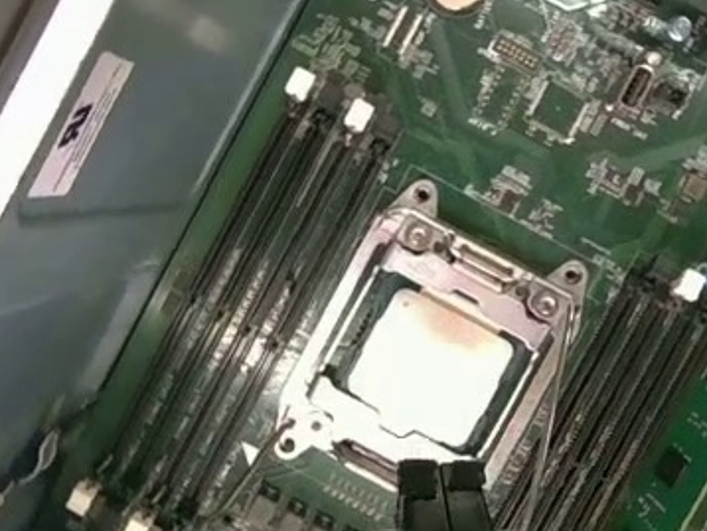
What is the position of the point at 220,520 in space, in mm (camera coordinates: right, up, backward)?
(-44, -84, -270)

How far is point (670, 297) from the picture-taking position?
24.2 centimetres

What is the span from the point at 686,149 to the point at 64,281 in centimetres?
19.1

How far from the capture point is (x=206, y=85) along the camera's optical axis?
208 mm

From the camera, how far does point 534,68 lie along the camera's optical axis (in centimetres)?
24.9

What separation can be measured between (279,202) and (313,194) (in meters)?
0.011

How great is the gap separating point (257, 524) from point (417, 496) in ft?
0.435

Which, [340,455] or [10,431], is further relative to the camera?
[340,455]

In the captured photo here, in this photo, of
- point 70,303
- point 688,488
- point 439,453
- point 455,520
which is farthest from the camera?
point 439,453

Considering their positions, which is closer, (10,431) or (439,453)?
(10,431)

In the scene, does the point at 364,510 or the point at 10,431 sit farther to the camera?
the point at 364,510

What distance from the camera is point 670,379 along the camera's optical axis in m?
0.252

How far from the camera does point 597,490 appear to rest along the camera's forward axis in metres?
0.259

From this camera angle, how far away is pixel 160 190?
8.62 inches

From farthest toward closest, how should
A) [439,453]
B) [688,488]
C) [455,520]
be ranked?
[439,453] → [688,488] → [455,520]

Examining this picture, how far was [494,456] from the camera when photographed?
0.847 ft

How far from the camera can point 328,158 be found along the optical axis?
0.830ft

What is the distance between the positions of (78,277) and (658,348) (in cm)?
17.7

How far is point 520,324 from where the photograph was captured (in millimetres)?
250

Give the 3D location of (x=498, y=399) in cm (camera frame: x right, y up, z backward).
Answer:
(4.7, -4.3, -25.6)

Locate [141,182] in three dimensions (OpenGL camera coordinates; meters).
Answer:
(-0.053, 0.021, -0.199)

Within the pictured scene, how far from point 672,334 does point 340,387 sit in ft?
0.355

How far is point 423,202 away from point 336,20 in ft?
0.216
